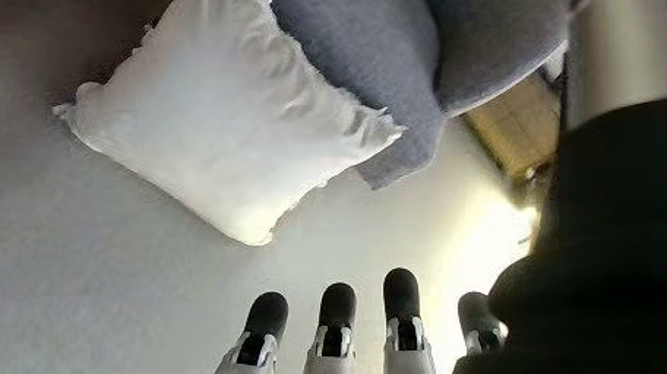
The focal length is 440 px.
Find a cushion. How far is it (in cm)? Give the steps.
Position in the image: (220, 113)
Edges: (151, 30), (298, 201)
Size in the image = √((298 − 151)² + (201 − 30)²) = 225 px
Actual size ≈ 33.7 cm
Depth = focal length × actual size ÷ size in the image = 440 × 33.7 ÷ 225 = 65.9 cm
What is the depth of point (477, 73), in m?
0.882
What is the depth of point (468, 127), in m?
2.141
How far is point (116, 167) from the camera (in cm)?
76.8
